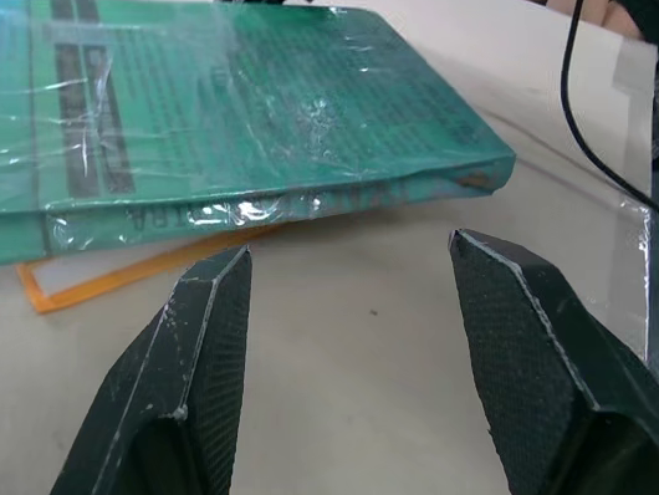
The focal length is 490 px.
In this photo, of point (8,383) and point (161,264), the one closer to the camera is point (8,383).
The distance from point (228,121) to point (161,264) is 2.7 in.
In camera coordinates, point (228,121) has a depth of 8.4 in.
In the depth comparison of point (139,66) and point (142,133), the closer one is point (142,133).
Depth-wise, of point (297,193) and point (575,343), the nearer is point (575,343).
